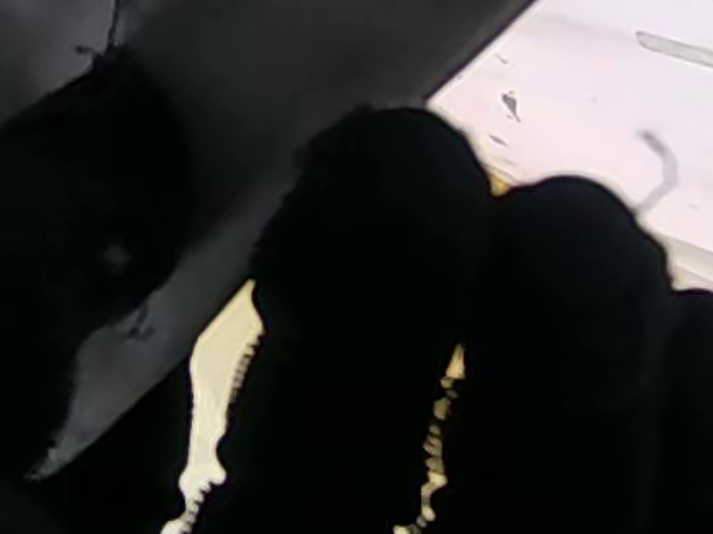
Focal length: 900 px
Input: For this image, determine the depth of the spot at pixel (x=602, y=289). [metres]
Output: The camera is 0.101 metres from the spot at pixel (x=602, y=289).
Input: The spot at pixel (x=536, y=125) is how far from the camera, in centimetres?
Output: 44.3 centimetres, roughly.
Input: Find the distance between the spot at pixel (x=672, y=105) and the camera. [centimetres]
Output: 35.3 centimetres, roughly.
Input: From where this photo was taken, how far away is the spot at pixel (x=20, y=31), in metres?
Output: About 0.116 metres.
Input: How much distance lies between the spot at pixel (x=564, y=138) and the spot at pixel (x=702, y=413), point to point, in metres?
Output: It comes to 0.338 metres.
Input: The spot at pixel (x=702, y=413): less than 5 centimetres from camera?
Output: nope
